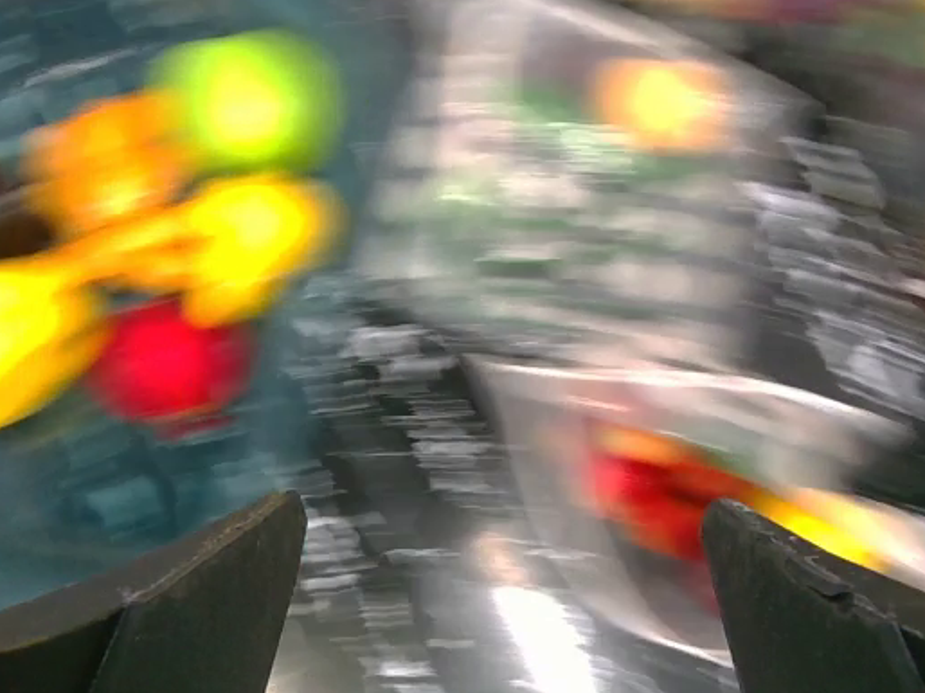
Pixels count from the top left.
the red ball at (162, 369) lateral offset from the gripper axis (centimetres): left: 18.4
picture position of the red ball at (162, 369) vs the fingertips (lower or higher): higher
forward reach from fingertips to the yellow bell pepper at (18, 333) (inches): 7.7
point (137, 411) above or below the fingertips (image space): above
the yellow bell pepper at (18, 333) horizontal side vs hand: left
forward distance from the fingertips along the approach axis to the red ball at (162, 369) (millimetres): 177
